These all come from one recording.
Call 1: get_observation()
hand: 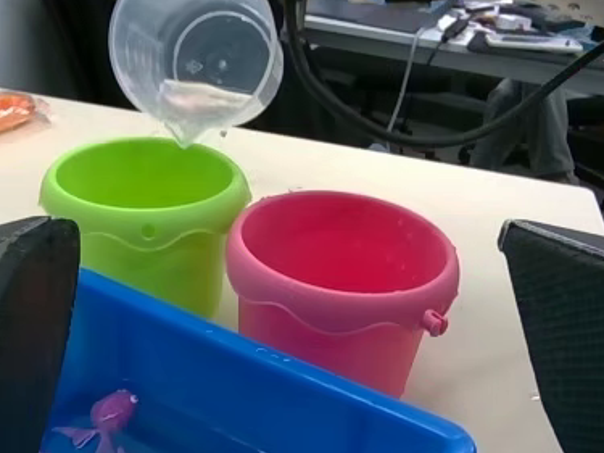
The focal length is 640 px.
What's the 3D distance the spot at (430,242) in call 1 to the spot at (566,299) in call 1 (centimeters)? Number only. 23.4
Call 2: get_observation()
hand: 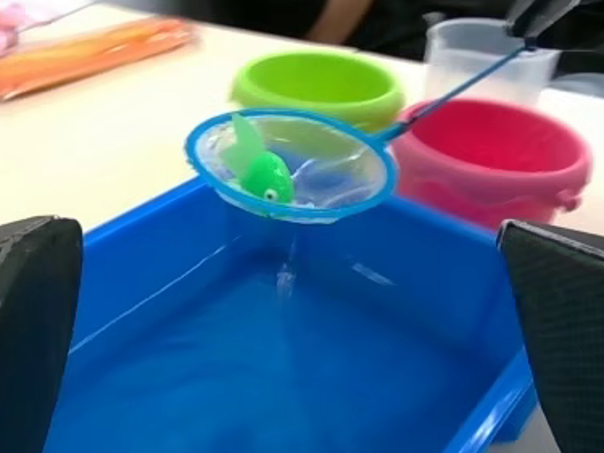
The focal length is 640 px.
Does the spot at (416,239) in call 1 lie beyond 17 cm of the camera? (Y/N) Y
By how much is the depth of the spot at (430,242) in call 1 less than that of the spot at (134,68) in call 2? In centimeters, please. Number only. 38.7
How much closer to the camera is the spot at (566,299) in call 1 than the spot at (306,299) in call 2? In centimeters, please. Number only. 26.5
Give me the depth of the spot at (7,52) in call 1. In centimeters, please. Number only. 87.5
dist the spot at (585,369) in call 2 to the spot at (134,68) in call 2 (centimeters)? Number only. 69.2
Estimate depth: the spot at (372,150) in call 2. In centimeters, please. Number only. 24.0
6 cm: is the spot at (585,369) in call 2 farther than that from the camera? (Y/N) Y
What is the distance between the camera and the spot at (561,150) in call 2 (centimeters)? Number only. 36.1
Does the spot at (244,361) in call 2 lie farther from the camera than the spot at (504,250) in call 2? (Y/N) Y
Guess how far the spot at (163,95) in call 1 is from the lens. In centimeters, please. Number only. 36.5
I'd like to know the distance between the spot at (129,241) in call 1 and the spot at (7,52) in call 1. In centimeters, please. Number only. 70.7
